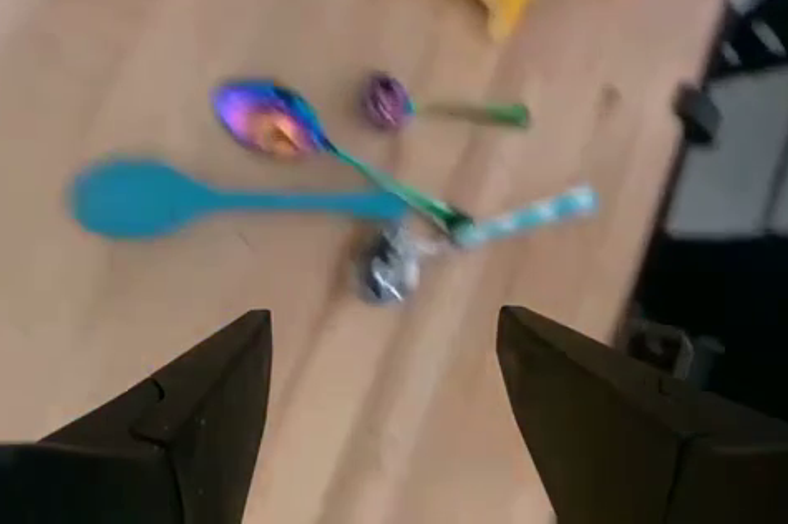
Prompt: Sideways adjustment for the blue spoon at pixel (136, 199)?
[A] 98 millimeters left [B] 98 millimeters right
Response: A

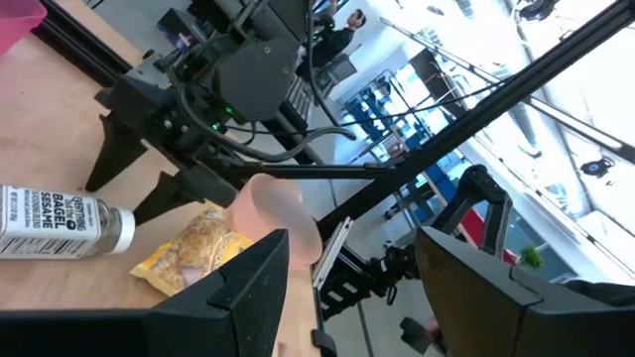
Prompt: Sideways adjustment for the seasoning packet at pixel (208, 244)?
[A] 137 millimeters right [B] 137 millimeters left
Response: B

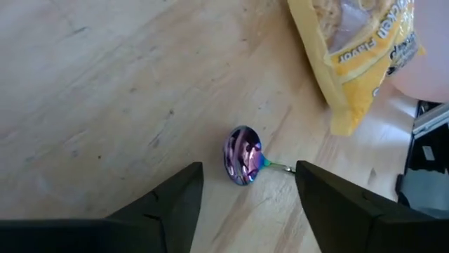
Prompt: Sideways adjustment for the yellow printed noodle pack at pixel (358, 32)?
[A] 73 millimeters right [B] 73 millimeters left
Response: A

